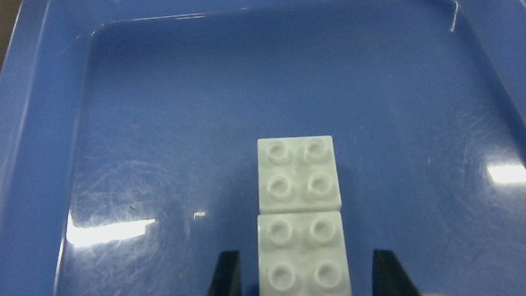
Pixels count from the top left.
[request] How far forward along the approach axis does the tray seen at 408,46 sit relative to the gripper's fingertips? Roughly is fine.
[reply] 0.09 m
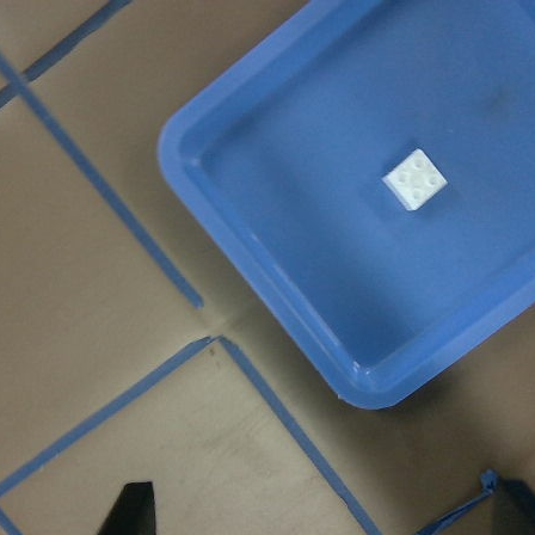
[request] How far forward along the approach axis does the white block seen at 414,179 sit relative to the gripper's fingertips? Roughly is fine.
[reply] 0.27 m
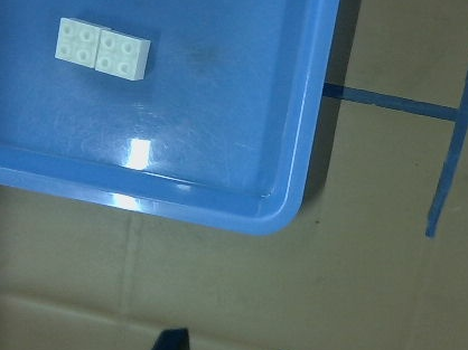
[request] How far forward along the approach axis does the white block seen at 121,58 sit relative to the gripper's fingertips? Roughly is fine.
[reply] 0.26 m
